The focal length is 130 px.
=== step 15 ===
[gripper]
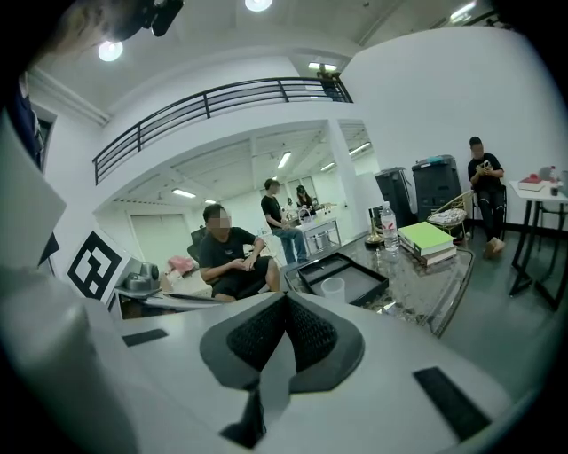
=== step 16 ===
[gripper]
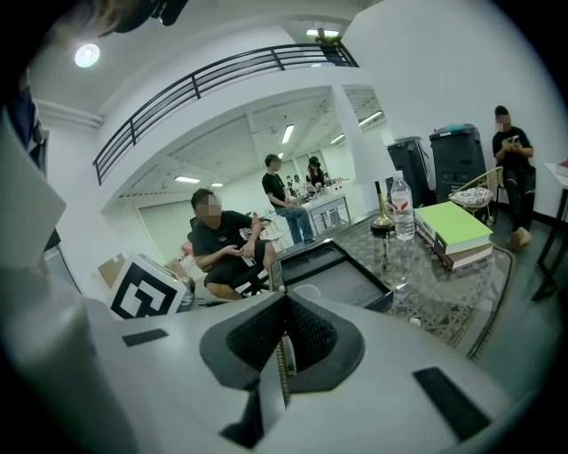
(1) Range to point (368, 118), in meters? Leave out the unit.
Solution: 3.2
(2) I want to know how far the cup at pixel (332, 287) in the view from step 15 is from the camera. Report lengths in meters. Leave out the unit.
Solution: 0.4
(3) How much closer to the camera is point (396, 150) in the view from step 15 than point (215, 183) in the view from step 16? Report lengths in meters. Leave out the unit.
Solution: 3.1
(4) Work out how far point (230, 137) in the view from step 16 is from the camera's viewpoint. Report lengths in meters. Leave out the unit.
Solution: 2.6
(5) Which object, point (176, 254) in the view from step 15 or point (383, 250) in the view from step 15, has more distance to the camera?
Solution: point (176, 254) in the view from step 15
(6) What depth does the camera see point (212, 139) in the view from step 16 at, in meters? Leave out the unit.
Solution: 2.4
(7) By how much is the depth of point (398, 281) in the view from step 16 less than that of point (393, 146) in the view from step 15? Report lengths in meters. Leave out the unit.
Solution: 1.6
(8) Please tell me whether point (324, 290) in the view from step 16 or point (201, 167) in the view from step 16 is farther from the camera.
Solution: point (201, 167) in the view from step 16
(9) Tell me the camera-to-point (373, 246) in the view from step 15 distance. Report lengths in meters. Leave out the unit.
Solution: 0.6
